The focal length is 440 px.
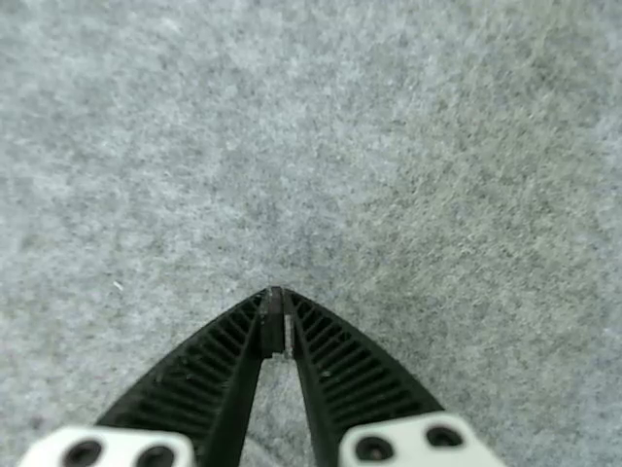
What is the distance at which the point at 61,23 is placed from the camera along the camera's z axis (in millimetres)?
104

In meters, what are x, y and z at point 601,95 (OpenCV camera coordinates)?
(0.081, -0.035, 0.119)

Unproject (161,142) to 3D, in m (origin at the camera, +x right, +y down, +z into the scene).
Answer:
(-0.035, -0.022, 0.111)

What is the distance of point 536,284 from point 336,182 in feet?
0.214

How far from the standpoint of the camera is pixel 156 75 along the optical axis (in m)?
0.108

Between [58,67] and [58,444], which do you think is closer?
[58,444]

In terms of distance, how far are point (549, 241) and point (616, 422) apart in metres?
0.066

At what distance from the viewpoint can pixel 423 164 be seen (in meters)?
0.118

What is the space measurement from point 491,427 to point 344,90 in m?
0.108

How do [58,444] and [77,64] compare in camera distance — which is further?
[77,64]

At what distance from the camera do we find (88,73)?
0.350ft

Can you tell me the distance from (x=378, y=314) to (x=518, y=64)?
2.99 inches

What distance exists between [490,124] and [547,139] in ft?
0.055

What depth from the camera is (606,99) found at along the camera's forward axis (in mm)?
119

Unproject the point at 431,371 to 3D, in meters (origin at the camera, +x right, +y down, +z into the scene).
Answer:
(0.039, 0.042, 0.130)

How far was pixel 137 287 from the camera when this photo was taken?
118 millimetres

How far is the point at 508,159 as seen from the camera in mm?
120

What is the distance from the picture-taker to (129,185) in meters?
0.113

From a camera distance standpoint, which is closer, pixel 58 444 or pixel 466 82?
pixel 58 444

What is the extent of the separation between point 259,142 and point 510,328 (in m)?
0.089

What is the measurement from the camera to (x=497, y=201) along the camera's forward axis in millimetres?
122
